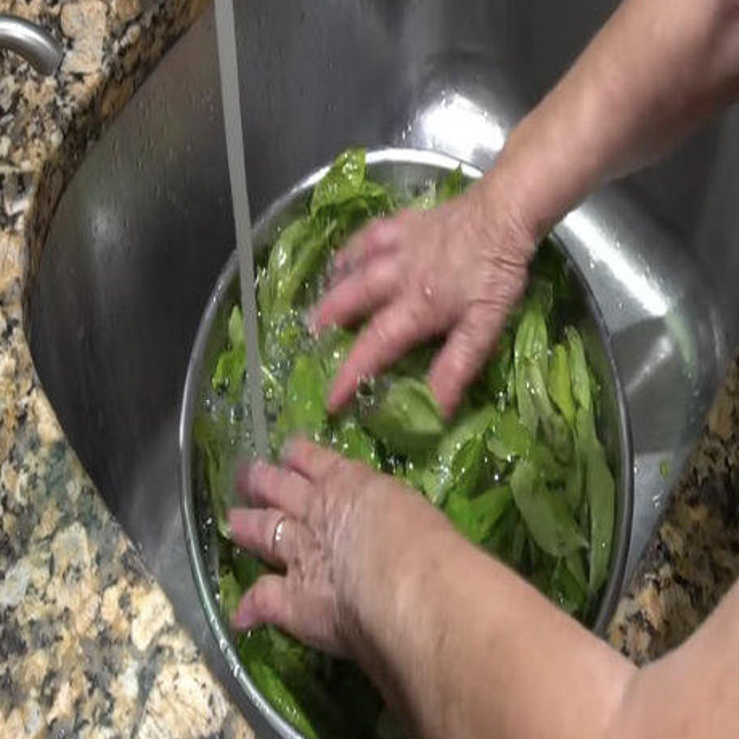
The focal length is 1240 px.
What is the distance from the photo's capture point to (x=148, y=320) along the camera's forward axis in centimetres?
91

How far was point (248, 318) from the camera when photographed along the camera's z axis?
31.7 inches

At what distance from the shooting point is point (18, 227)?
0.70 metres

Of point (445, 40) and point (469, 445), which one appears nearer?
point (469, 445)

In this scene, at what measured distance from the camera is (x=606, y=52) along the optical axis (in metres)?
0.76

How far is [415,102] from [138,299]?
1.24 feet

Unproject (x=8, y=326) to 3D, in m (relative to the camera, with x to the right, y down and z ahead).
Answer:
(-0.19, -0.02, 0.67)

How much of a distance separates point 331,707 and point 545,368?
28 centimetres

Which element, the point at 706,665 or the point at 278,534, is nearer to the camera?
the point at 706,665

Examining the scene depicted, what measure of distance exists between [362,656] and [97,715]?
0.14 meters

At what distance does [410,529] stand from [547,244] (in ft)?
1.17

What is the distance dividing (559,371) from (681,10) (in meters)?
0.27

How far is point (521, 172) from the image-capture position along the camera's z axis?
2.63ft

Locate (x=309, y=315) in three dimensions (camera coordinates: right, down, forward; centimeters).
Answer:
(-4, -4, 90)

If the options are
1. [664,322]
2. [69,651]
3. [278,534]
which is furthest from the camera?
[664,322]

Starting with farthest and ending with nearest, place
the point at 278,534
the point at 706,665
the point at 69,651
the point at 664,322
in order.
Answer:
the point at 664,322, the point at 278,534, the point at 69,651, the point at 706,665

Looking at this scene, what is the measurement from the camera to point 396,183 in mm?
987

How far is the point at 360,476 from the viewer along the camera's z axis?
2.26 feet

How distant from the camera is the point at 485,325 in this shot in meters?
0.85

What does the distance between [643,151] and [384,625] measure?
377mm

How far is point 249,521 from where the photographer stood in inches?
29.7

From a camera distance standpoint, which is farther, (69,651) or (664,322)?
(664,322)

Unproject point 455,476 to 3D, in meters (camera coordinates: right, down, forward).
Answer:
(0.06, 0.07, 0.86)
